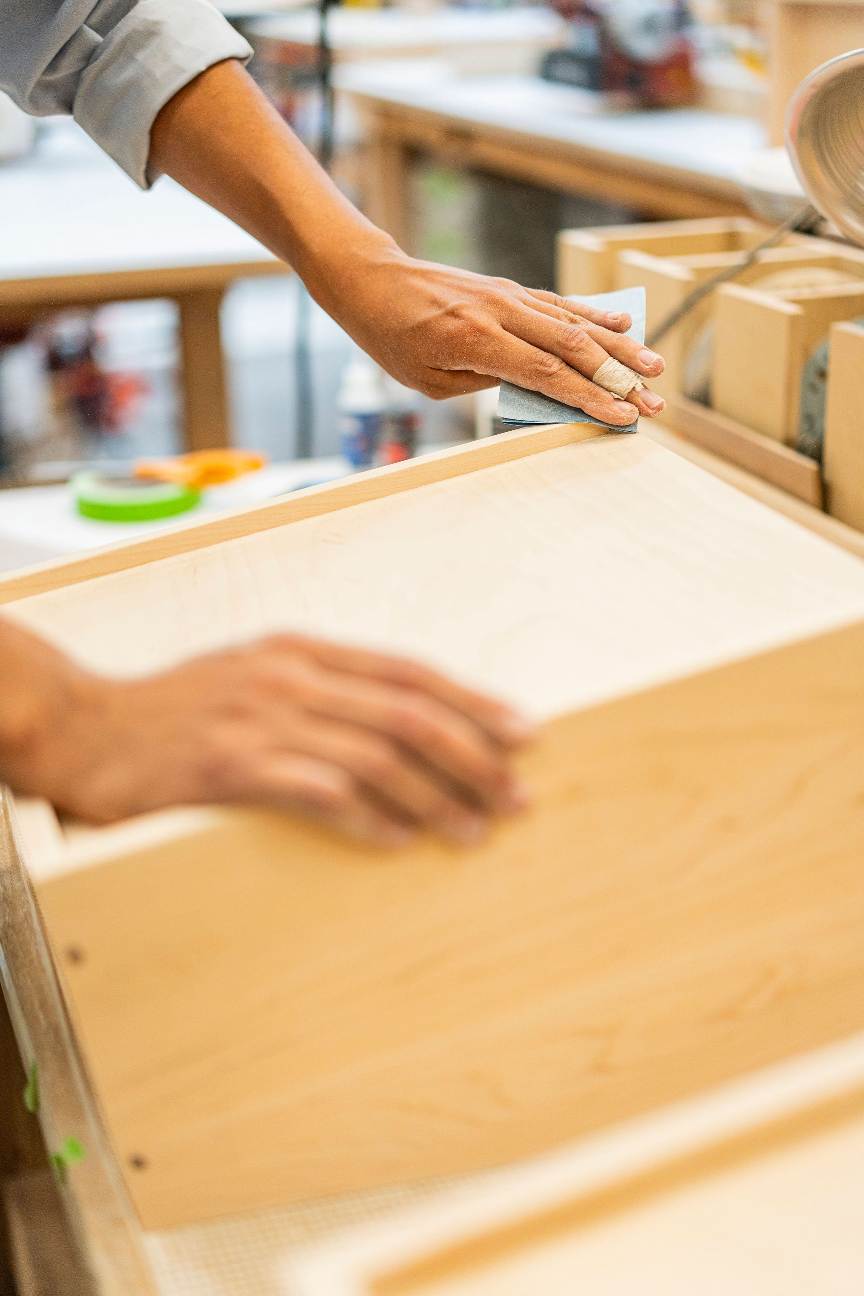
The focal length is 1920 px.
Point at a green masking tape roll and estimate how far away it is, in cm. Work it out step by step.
Location: (130, 498)
Edges: (73, 494), (197, 502)
Size in pixels = sqrt((197 - 73)**2 + (502 - 494)**2) = 124 px
Physical size ~ 10.8 cm
Distance = focal length * physical size / size in pixels = 1920 * 10.8 / 124 = 167.2 cm
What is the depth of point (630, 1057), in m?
0.943
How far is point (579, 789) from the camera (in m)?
0.883
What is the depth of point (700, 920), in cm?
92.7
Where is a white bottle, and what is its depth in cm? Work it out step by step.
Location: (360, 410)
Edges: (359, 467), (362, 355)
Size in pixels = sqrt((362 - 359)**2 + (467 - 355)**2) = 112 px
Physical size ~ 10.5 cm
Distance = focal length * physical size / size in pixels = 1920 * 10.5 / 112 = 180.0 cm
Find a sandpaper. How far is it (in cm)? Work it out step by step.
Location: (554, 410)
Edges: (519, 427), (644, 289)
Size in pixels = sqrt((644 - 519)**2 + (427 - 289)**2) = 186 px
Physical size ~ 11.3 cm
Distance = focal length * physical size / size in pixels = 1920 * 11.3 / 186 = 116.6 cm
